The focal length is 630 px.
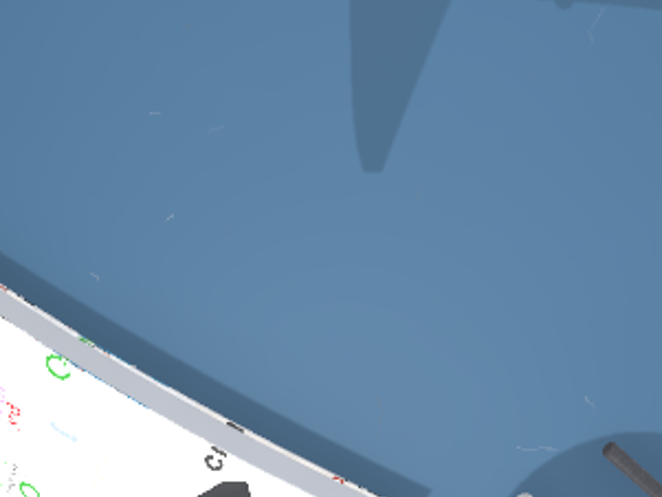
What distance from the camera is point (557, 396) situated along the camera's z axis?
187 millimetres

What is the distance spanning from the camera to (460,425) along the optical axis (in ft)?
0.640

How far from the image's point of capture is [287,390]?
0.204 meters

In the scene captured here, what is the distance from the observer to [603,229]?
175 mm

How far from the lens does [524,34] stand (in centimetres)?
17.0

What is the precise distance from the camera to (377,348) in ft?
0.640

